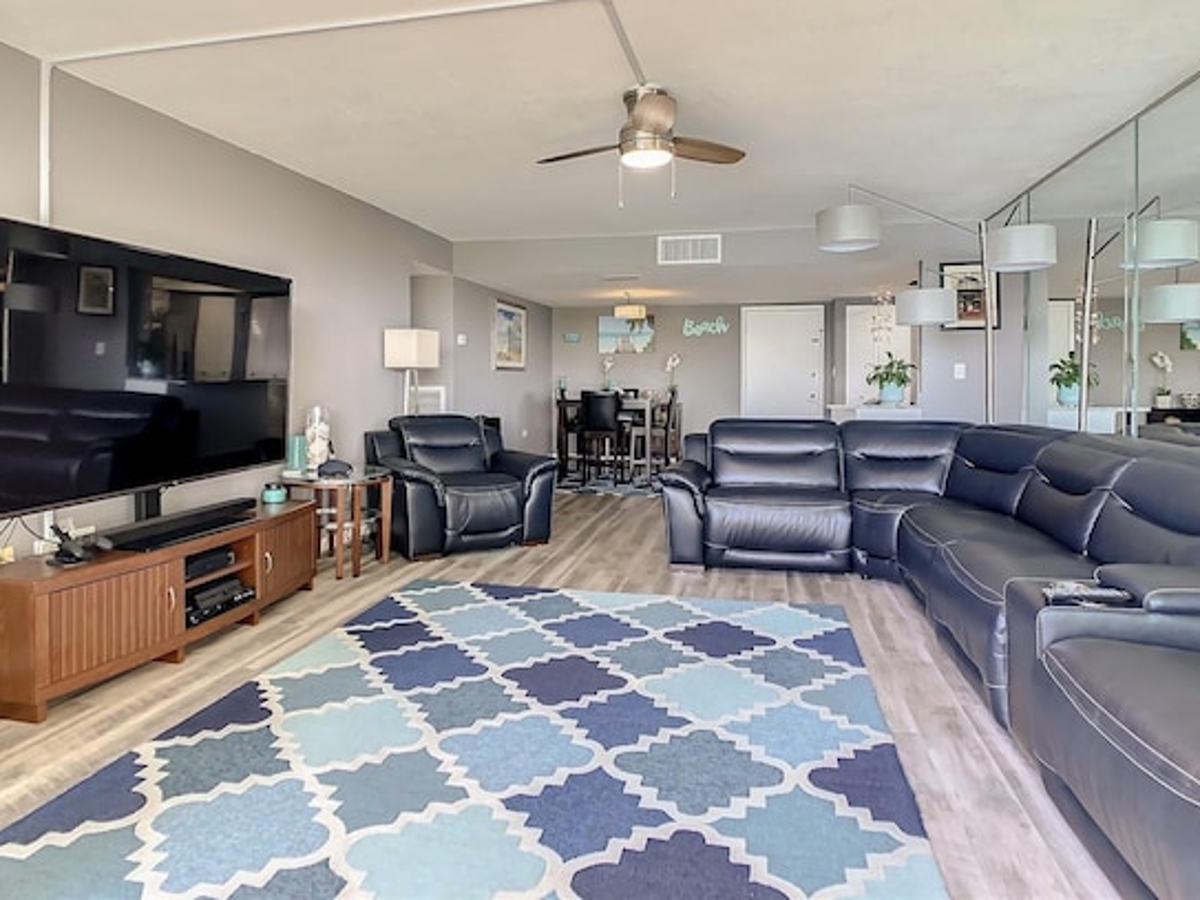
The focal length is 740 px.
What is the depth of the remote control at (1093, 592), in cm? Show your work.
Edges: (1042, 593), (1132, 595)
True span parallel to the image plane ≈ 24.3 cm
Apparent span = sqrt((1132 - 1042)^2 + (595 - 593)^2) = 90 px
Depth = focal length * true span / apparent span = 740 * 24.3 / 90 = 199.8 cm
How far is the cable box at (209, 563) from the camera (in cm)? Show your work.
Edges: (184, 570), (235, 554)
True span parallel to the image plane ≈ 22.2 cm
Apparent span = sqrt((235 - 184)^2 + (570 - 554)^2) = 53 px
Depth = focal length * true span / apparent span = 740 * 22.2 / 53 = 310.0 cm
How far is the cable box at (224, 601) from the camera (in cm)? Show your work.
Edges: (185, 616), (253, 587)
True span parallel to the image plane ≈ 31.5 cm
Apparent span = sqrt((253 - 185)^2 + (616 - 587)^2) = 74 px
Depth = focal length * true span / apparent span = 740 * 31.5 / 74 = 315.0 cm
